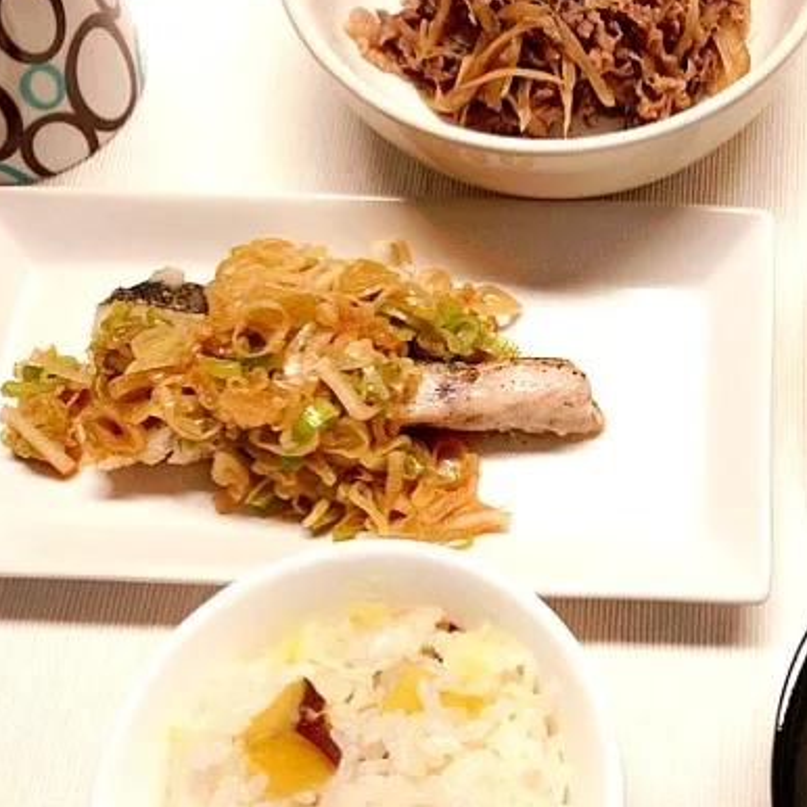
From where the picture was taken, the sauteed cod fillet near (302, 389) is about 46.6 centimeters away.
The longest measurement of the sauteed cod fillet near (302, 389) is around 14.2 centimeters.
